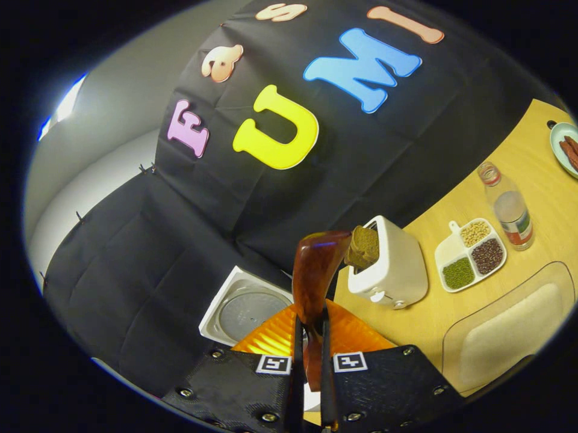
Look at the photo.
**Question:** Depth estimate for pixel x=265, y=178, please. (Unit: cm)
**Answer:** 79.9 cm

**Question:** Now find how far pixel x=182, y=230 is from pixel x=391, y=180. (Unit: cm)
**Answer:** 117.0 cm

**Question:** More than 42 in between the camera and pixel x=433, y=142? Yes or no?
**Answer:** No

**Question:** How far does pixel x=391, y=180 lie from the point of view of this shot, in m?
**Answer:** 0.624 m

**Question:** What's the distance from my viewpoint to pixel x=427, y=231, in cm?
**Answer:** 47.7 cm

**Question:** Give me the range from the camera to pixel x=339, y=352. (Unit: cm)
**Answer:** 7.1 cm

